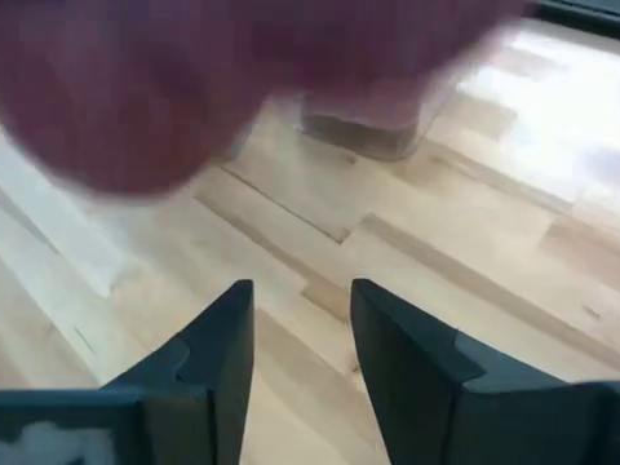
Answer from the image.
Query: Looking at this photo, would you say the spot at (227, 444) is nearer to the camera than the spot at (477, 203)? Format: JSON
Result: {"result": true}
Query: So how far away from us is the spot at (78, 292) in this picture, in centimetres? Format: JSON
Result: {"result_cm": 38.6}
Query: What distance is there between the spot at (222, 284) and the spot at (593, 213), in centimetres? Format: JSON
Result: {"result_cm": 31.8}
Query: what depth is the spot at (258, 286) at
In centimetres, please. Format: JSON
Result: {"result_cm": 36.9}
